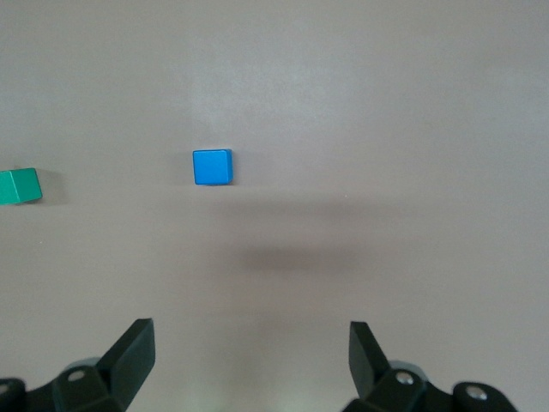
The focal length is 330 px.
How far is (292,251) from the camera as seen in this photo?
1.816 feet

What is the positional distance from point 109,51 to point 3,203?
280mm

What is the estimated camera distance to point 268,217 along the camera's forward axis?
0.543 m

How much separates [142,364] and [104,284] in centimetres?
50.2

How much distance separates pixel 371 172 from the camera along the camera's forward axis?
526 millimetres

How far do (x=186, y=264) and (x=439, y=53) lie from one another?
1.695 feet

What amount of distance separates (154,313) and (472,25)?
0.682 m

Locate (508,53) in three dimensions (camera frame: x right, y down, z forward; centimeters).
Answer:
(34.3, -22.8, 48.7)

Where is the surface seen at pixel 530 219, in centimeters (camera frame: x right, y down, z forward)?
(41.4, 1.9, 53.6)

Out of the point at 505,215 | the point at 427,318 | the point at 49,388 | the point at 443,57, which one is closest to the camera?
the point at 49,388

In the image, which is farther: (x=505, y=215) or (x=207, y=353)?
(x=207, y=353)

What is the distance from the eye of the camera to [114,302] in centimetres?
57.8

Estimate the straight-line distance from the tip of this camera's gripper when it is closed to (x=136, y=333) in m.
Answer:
0.056

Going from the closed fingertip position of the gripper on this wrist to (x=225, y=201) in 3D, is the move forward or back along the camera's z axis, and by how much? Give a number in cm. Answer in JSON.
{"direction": "forward", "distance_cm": 37.5}

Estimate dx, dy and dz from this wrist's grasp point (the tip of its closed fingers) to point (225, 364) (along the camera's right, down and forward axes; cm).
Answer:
(-8.2, 22.4, 43.4)

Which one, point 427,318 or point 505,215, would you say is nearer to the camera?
point 505,215

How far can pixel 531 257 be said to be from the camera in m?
0.549

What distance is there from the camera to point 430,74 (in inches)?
19.48

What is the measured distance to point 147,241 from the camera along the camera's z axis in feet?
1.820

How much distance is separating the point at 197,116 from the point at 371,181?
29.2 cm

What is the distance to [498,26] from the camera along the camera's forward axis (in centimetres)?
48.0

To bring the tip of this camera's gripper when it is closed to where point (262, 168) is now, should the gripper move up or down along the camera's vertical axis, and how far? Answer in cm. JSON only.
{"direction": "up", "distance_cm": 12.1}

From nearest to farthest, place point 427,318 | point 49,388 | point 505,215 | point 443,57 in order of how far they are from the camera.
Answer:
point 49,388 → point 443,57 → point 505,215 → point 427,318

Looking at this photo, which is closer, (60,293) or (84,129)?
(84,129)

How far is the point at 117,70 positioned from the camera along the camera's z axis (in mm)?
501

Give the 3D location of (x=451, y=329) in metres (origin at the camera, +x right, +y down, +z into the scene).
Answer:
(0.306, 0.213, 0.576)

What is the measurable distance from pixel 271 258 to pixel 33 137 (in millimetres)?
428
